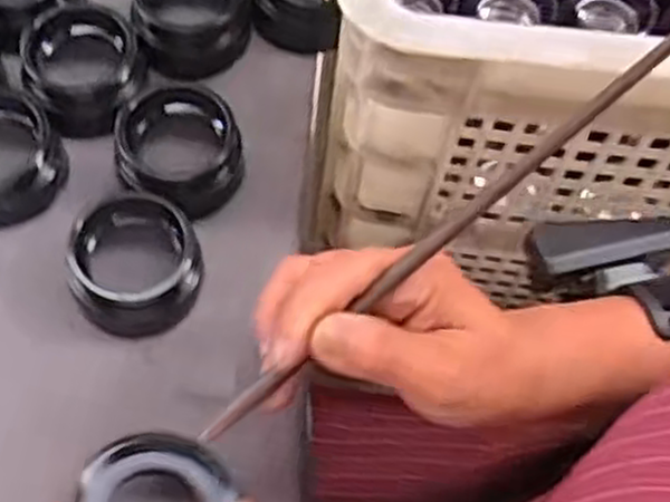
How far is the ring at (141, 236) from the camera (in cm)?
42.9
